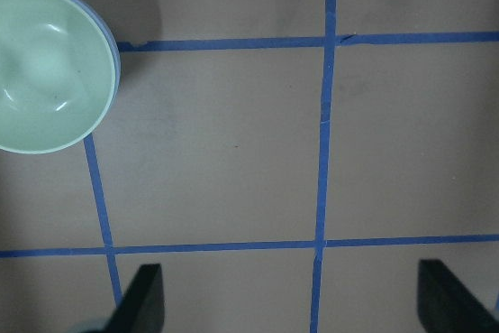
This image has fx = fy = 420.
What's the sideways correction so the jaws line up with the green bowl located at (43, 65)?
21.3 centimetres to the left, roughly.
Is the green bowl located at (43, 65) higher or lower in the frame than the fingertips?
The green bowl located at (43, 65) is higher in the frame.
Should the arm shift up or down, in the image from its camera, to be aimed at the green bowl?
Should be up.
